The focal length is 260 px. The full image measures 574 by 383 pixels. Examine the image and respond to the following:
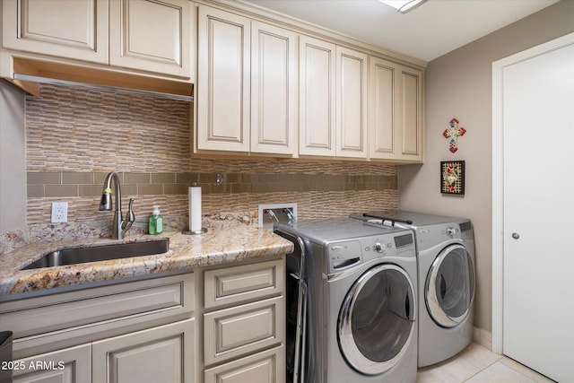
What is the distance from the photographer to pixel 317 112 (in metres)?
1.85

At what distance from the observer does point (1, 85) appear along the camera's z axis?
3.93ft

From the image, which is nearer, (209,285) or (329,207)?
(209,285)

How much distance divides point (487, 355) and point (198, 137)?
2.59 m

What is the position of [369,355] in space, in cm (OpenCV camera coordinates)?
(48, 94, 147)

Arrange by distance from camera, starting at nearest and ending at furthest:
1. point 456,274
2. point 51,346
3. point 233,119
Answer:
point 51,346 → point 233,119 → point 456,274

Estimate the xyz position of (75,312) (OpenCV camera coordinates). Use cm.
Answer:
(-81, 47, 98)

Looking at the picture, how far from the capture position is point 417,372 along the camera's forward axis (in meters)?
1.79

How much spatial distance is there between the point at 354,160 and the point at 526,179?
3.79ft

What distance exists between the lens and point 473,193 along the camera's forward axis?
208cm

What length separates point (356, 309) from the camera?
148 centimetres

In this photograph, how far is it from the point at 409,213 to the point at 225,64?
2.00 meters

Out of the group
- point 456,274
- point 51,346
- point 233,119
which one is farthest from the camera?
point 456,274

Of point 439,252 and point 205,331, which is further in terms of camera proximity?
point 439,252

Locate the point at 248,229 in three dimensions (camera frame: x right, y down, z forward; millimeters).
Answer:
(-268, 264, 1799)

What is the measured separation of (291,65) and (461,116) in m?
1.50

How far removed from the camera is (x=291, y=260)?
1.67 meters

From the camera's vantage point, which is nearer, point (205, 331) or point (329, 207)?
point (205, 331)

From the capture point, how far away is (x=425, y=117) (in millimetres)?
2416

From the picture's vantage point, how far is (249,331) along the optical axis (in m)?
1.30

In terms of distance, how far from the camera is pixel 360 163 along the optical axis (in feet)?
8.29

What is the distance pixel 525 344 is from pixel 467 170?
130cm

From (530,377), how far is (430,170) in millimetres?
1620
